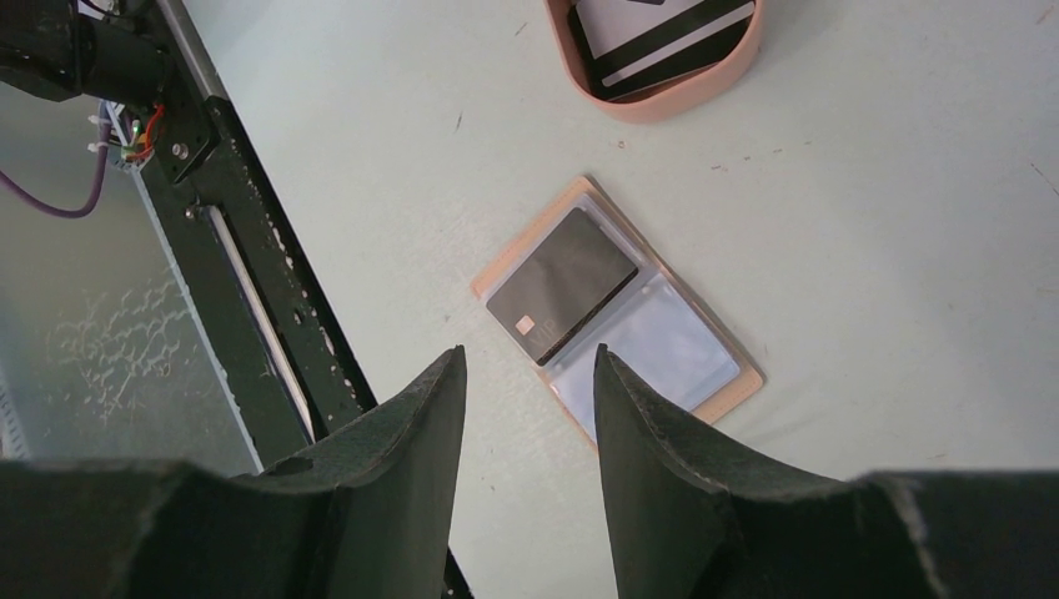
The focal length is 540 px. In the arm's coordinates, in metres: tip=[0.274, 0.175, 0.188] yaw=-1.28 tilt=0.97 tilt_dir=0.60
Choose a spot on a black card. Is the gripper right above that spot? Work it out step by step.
Black card: at (578, 268)
Spot straight below the gripper: (653, 331)
Error right in the picture ~ -0.042 m
Error up in the picture ~ 0.037 m
Picture right, in the arm's axes = (cos(yaw), sin(yaw)) = (cos(-1.28), sin(-1.28)) = (0.287, -0.958)
Picture up, in the arm's axes = (-sin(yaw), cos(yaw)) = (0.958, 0.287)
Move = error right * picture right + error up * picture up = -0.042 * (0.287, -0.958) + 0.037 * (0.958, 0.287) = (0.023, 0.051) m
Goal = tip + move = (0.274, 0.175) + (0.023, 0.051) = (0.297, 0.226) m
Length of the move = sqrt(0.023**2 + 0.051**2) = 0.056 m
Lined up (within 0.02 m)? 0.056 >= 0.02, so no
